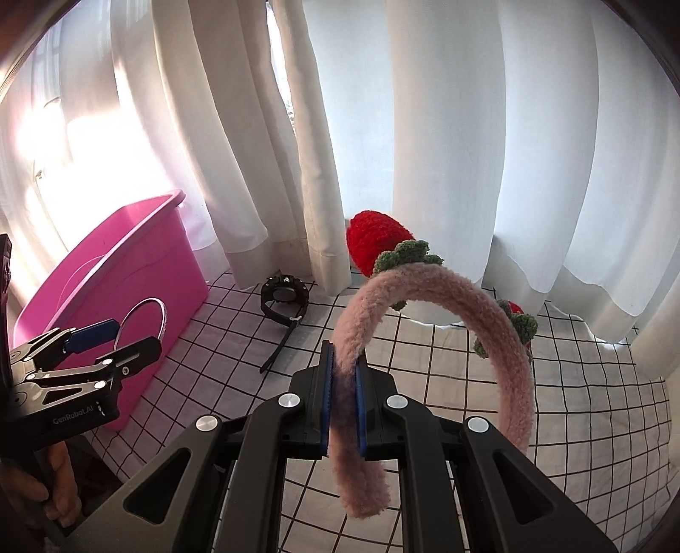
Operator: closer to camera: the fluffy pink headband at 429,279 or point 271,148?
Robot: The fluffy pink headband at 429,279
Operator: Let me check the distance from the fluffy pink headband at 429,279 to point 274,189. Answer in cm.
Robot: 28.5 cm
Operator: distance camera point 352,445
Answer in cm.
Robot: 8.8 cm
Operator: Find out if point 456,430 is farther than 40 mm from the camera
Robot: Yes
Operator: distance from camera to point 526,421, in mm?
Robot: 99 mm
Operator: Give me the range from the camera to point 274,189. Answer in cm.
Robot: 33.0 cm
